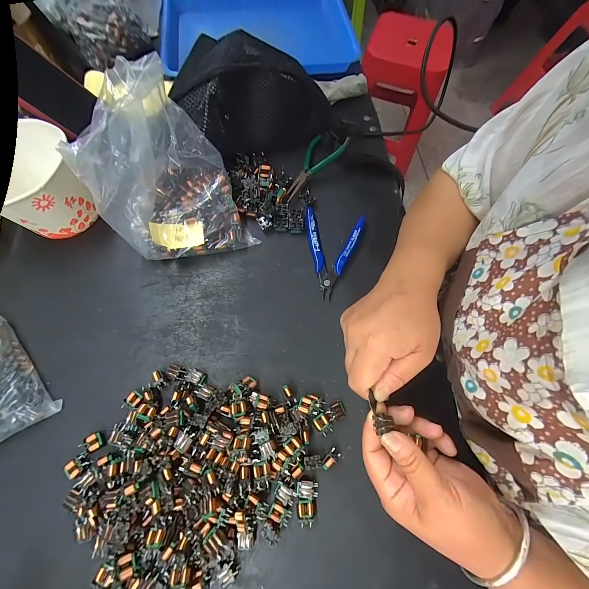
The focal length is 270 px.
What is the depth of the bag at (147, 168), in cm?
30.9
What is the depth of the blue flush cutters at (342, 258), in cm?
33.9
